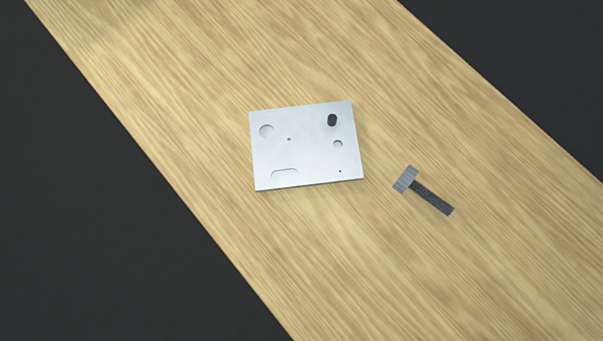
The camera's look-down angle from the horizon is 74 degrees.
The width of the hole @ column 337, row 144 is 0.7 inches.
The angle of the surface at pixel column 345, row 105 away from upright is 90 degrees.
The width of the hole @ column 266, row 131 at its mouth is 1.1 inches.
